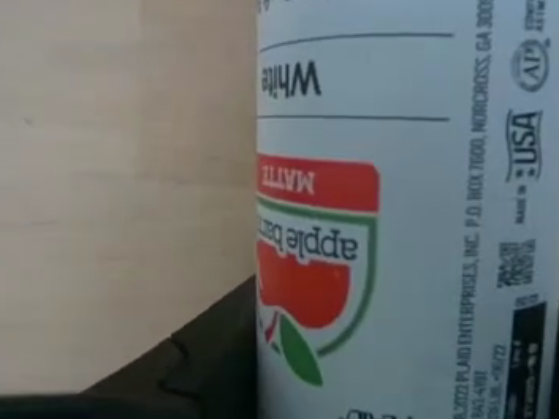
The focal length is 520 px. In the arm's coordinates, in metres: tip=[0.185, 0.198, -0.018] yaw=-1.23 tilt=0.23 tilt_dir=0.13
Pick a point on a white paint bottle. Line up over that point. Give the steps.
White paint bottle: at (414, 184)
Where the gripper would land: (399, 291)
Error right in the picture ≈ -0.004 m
Error up in the picture ≈ 0.027 m
Picture right, in the arm's axes = (cos(yaw), sin(yaw)) = (cos(-1.23), sin(-1.23)) = (0.334, -0.942)
Picture up, in the arm's axes = (-sin(yaw), cos(yaw)) = (0.942, 0.334)
Move = error right * picture right + error up * picture up = -0.004 * (0.334, -0.942) + 0.027 * (0.942, 0.334) = (0.024, 0.013) m
Target = tip + move = (0.185, 0.198) + (0.024, 0.013) = (0.209, 0.211) m
Length of the move = sqrt(0.024^2 + 0.013^2) = 0.027 m
Lined up already (within 0.02 m)? 0.027 >= 0.02, so no
